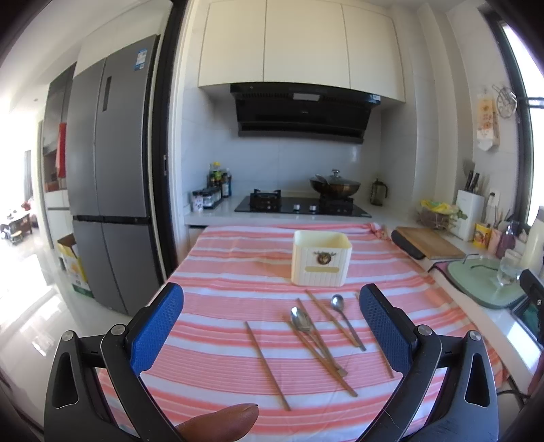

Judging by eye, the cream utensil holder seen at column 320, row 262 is 54.5 cm from the camera.
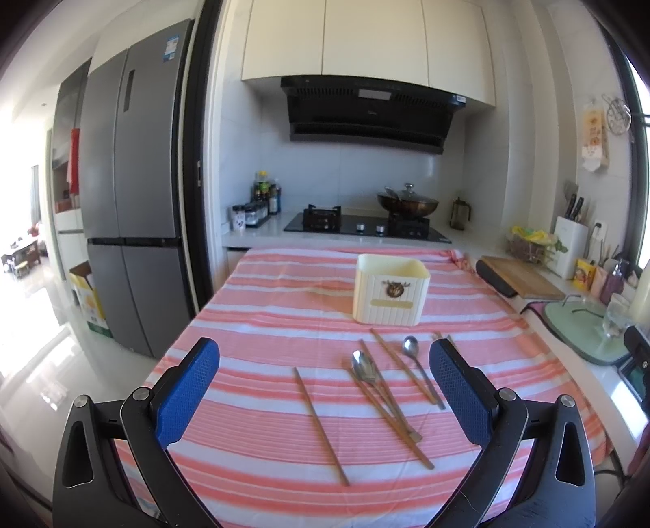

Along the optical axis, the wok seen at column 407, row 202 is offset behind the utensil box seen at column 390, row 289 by 53.4 cm.
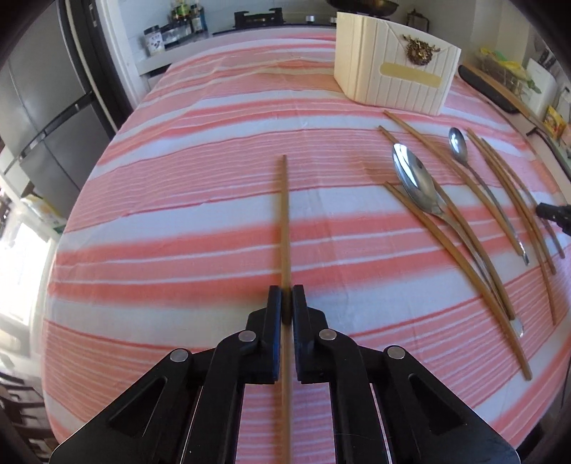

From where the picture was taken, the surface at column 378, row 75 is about 19.9 cm away.
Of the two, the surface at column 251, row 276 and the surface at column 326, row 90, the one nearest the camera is the surface at column 251, row 276.
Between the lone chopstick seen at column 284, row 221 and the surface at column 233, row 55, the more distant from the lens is the surface at column 233, row 55.
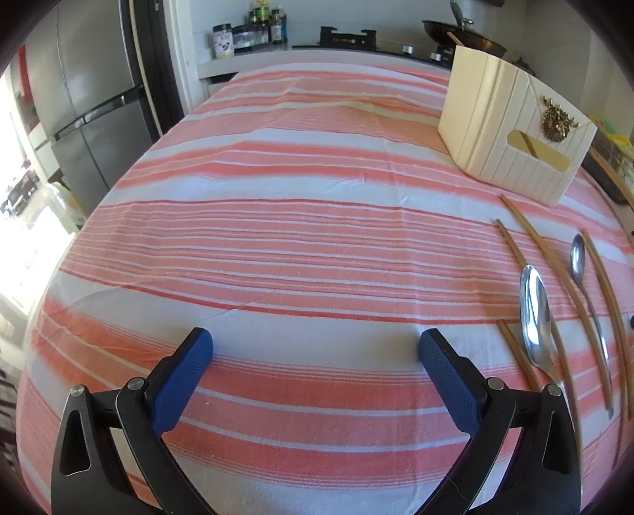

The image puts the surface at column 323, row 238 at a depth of 14.4 cm.
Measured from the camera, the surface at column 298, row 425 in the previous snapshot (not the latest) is 8.6 cm away.
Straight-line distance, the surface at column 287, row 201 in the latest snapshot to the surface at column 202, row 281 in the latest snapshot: 7.8 cm.
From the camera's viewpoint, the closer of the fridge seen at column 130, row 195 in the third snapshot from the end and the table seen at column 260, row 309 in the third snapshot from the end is the table.
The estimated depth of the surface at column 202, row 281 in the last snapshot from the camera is 12.7 cm.
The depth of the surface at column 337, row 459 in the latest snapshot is 7.7 cm.
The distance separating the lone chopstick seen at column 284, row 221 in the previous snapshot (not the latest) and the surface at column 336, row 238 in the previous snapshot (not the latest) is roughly 3.7 cm.
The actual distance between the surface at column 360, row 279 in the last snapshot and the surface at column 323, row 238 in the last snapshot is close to 3.4 cm.
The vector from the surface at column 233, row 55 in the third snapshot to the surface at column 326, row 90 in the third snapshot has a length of 33.6 cm.
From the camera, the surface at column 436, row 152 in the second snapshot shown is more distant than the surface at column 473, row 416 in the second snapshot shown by 117.8 cm.
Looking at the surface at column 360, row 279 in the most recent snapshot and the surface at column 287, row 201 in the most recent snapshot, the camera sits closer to the surface at column 360, row 279 in the most recent snapshot.
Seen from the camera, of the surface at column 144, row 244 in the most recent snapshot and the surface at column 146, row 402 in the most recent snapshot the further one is the surface at column 144, row 244 in the most recent snapshot.
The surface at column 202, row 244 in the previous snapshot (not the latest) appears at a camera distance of 14.6 cm.
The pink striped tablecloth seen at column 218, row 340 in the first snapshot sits 37.5 cm from the camera.
